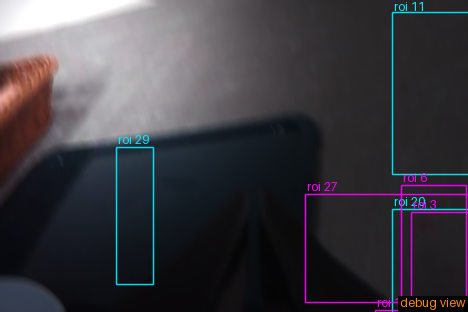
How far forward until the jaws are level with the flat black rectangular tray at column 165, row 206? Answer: About 6.5 inches
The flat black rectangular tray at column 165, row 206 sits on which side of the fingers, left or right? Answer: Left
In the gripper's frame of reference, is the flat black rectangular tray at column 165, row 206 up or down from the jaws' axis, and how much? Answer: Down by 4.7 inches
